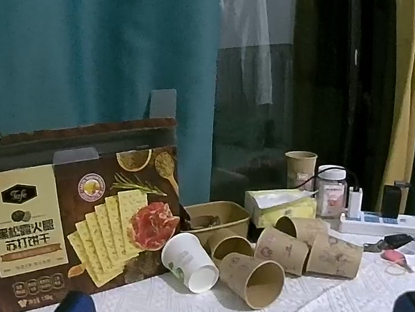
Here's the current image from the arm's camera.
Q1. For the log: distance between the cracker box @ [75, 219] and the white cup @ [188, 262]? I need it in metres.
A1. Approximately 0.18 metres.

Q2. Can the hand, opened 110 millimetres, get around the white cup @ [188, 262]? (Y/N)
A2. Y.

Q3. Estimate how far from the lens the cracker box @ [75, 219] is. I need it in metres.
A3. Approximately 0.47 metres.

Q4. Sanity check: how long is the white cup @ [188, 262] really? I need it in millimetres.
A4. Approximately 103 millimetres.

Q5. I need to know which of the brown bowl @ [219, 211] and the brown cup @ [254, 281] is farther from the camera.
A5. The brown bowl.

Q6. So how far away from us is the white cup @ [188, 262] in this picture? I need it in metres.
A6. Approximately 0.53 metres.

